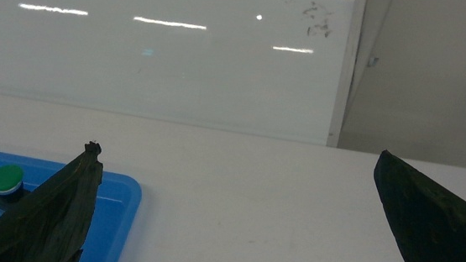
* **the green button at (5, 180) lateral side relative to the gripper:** Left
* **lateral correction for the tray at (124, 194):** Left
* **the green button at (5, 180) forward distance from tips along the gripper's axis:** 199 millimeters
